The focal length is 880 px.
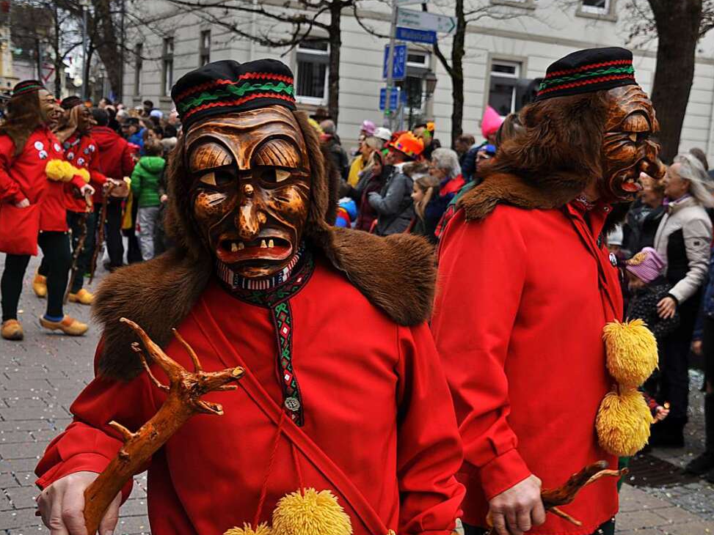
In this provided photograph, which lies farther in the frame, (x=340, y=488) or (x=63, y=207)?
(x=63, y=207)

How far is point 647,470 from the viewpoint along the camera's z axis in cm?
574

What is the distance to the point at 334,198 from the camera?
81.2 inches

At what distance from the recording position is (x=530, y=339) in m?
2.53

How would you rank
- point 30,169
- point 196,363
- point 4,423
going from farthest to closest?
point 30,169
point 4,423
point 196,363

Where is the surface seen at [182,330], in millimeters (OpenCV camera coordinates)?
(-380, 136, 1920)

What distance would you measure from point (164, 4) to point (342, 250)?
2947 centimetres

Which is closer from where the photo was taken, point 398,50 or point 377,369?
point 377,369

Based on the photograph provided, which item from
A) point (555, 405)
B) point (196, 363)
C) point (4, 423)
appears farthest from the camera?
point (4, 423)

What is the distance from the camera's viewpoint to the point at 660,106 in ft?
31.7

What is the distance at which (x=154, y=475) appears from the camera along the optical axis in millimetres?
1976

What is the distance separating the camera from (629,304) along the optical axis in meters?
6.32

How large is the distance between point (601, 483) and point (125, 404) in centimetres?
146

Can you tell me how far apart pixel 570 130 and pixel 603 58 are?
26 cm

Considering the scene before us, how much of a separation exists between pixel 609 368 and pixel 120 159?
894cm

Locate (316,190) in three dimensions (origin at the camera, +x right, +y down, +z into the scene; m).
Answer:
(-0.09, -0.17, 1.95)

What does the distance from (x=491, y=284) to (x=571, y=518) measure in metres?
0.67

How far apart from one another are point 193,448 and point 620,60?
5.89 ft

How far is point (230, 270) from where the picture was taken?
1901 millimetres

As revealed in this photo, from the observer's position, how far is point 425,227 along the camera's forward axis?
7.96m

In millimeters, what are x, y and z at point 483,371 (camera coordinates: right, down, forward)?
(348, 286, 2428)

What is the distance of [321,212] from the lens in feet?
6.43
